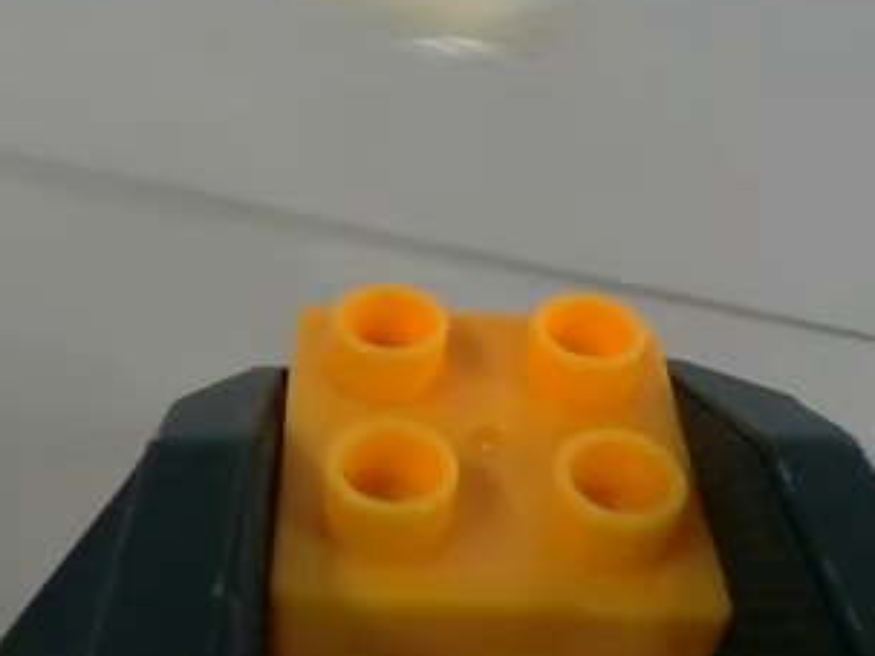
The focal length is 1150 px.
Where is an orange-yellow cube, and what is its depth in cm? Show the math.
Position in the image: (477, 562)
Edges: (275, 571), (725, 591)
Apparent size = √((725 − 275)² + (591 − 571)²) = 450 px
Real size ≈ 3.0 cm
Depth = focal length × real size ÷ apparent size = 1150 × 3.0 ÷ 450 = 7.7 cm
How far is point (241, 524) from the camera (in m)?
0.068
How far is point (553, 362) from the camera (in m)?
0.085
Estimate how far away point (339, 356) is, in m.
0.087
